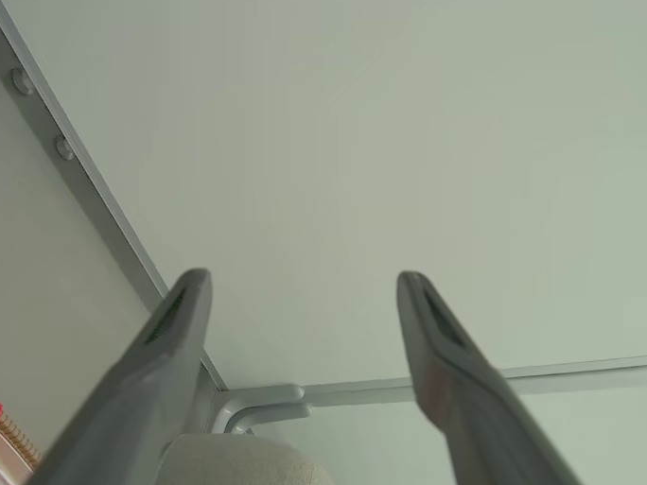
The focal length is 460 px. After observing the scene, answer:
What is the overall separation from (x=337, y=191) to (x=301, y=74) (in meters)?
0.171

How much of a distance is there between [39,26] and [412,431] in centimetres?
98.8

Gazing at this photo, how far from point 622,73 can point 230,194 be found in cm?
52.6

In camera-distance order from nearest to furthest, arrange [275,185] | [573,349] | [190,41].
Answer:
[190,41] → [275,185] → [573,349]

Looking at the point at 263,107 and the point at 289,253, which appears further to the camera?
the point at 289,253

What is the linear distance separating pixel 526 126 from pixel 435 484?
88.6 cm

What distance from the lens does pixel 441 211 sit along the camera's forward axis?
0.705 metres

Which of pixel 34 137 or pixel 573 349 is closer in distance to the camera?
pixel 34 137

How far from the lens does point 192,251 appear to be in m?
0.768

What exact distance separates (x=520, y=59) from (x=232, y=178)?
0.405 meters

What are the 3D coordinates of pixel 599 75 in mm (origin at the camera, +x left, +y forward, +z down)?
(-326, 577, -197)

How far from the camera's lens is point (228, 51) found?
0.603 meters

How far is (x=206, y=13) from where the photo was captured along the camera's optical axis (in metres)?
0.581

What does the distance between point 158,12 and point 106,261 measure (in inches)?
17.07

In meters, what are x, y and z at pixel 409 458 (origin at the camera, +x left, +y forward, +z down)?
(-0.205, 1.043, 0.507)

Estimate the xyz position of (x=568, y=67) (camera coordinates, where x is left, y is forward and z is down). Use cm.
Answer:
(-28.9, 57.8, -20.6)

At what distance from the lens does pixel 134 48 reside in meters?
0.604

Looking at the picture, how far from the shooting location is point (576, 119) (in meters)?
0.609

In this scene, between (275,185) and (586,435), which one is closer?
(275,185)

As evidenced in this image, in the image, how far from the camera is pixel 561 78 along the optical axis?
1.921 ft

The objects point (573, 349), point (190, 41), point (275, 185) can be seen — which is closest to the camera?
point (190, 41)

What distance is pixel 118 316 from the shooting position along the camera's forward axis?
0.805m

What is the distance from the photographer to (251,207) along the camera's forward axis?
0.718m
